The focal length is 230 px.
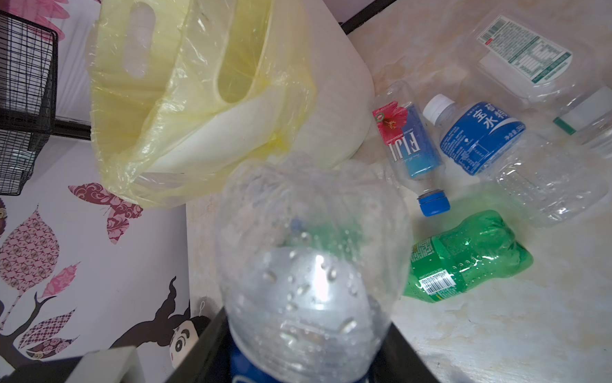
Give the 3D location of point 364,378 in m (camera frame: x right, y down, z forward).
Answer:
(0.017, 0.050, 0.071)

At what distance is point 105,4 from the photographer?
259 millimetres

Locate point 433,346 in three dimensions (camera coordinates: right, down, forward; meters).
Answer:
(0.164, 0.185, 0.314)

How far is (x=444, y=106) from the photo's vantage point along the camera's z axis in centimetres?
26.6

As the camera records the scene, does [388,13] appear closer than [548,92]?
No

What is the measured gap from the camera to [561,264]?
9.73 inches

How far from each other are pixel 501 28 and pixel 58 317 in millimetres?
918

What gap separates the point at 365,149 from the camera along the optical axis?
37.1cm

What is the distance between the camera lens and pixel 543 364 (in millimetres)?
255

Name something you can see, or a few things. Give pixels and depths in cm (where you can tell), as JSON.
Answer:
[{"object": "white-capped blue bottle", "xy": [479, 139], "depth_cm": 23.4}, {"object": "round clear bottle", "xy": [600, 124]}, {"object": "Fiji bottle", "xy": [413, 149], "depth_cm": 27.9}, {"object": "flat-sided clear bottle", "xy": [526, 53]}]

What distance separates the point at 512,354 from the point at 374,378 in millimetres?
299

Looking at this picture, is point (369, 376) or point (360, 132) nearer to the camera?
point (369, 376)

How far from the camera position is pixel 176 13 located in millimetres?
303

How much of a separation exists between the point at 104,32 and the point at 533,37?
46.5 centimetres

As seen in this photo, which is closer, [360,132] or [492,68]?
[492,68]

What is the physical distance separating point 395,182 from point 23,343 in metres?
0.796

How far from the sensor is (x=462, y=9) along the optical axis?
29.5 cm

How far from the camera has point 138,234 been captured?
675 millimetres
